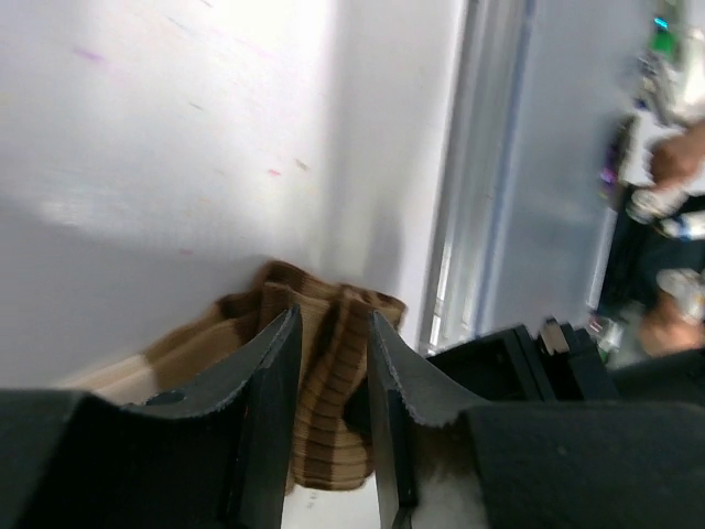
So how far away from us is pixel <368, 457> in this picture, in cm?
18.6 centimetres
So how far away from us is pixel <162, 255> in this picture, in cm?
13.0 centimetres
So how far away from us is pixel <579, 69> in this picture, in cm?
40.3 centimetres
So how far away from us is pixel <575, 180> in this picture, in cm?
46.8 centimetres
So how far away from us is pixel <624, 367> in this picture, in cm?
15.8 centimetres
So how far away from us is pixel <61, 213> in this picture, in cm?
10.7 centimetres
